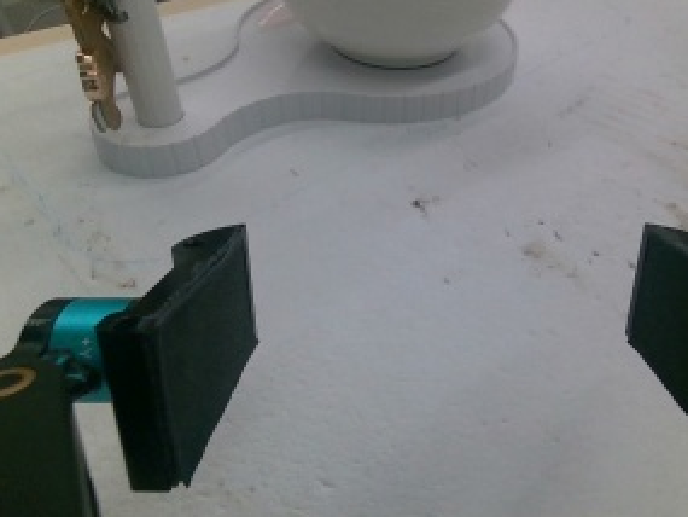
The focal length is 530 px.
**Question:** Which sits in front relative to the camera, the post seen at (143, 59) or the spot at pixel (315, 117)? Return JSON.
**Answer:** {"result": "post seen at (143, 59)"}

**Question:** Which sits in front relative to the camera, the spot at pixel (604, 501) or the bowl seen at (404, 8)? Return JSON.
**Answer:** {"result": "spot at pixel (604, 501)"}

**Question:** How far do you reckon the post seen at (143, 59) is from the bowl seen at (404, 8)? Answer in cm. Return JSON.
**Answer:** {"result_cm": 11.4}

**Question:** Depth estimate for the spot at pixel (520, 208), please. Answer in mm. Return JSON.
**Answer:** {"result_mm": 220}

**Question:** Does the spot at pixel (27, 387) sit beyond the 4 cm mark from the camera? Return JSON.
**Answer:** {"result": true}

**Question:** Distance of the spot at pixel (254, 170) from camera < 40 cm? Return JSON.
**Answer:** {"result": true}

